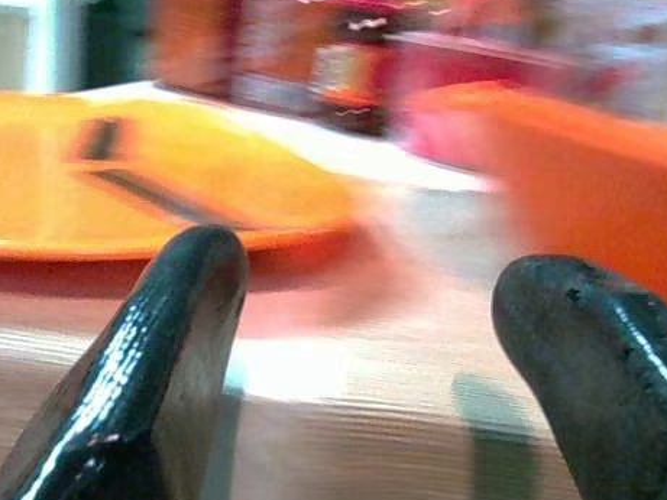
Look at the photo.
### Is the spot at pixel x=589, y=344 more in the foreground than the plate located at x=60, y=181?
yep

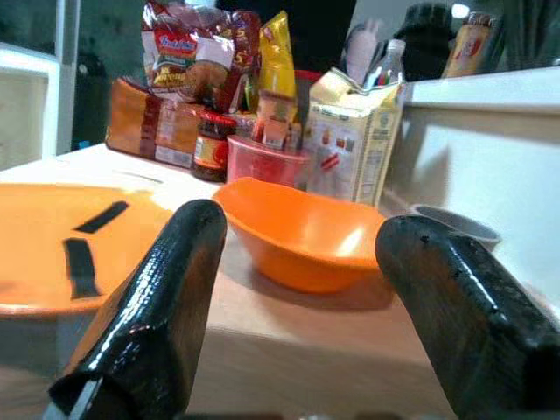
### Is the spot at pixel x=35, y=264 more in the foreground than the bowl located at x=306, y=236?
yep

